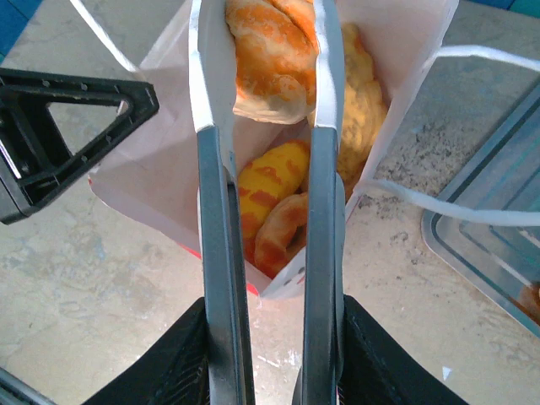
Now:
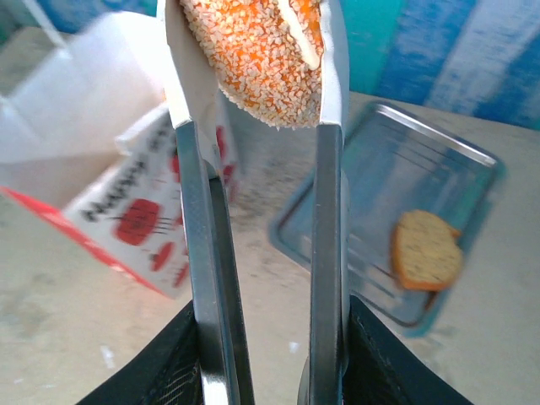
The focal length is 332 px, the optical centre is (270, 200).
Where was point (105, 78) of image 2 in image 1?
hidden
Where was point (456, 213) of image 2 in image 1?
out of view
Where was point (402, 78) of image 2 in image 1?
out of view
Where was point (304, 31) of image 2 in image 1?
moved
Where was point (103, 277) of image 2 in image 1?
hidden
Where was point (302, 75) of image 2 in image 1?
moved
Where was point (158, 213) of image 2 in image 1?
hidden
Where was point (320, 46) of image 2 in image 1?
moved
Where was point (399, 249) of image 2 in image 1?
out of view
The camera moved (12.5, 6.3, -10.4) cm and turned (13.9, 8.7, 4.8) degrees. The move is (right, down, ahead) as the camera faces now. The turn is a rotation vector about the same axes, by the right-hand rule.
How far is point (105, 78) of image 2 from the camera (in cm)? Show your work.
Match in image 1: hidden, so can't triangulate
Depth by eye ≈ 36.5 cm
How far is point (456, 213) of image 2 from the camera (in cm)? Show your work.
Match in image 1: out of view, so can't triangulate
Depth by eye ≈ 51.2 cm
